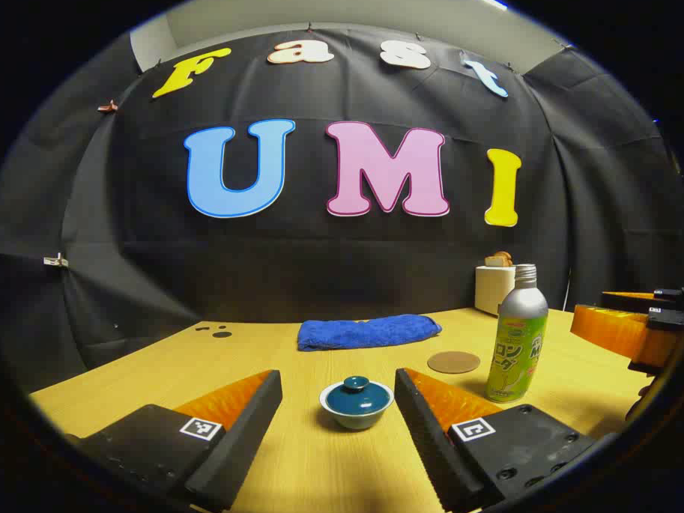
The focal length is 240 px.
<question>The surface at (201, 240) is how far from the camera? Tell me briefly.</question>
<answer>It's roughly 60.4 centimeters from the lens.</answer>
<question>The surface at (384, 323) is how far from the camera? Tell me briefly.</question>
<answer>It's roughly 59.4 centimeters from the lens.</answer>
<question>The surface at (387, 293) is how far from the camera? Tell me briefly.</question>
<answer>It's roughly 70.3 centimeters from the lens.</answer>
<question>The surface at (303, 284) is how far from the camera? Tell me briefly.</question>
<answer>It's roughly 67.3 centimeters from the lens.</answer>
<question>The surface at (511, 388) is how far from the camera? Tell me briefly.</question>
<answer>It's roughly 18.9 centimeters from the lens.</answer>
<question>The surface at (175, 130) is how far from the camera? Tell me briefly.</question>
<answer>It's roughly 53.1 centimeters from the lens.</answer>
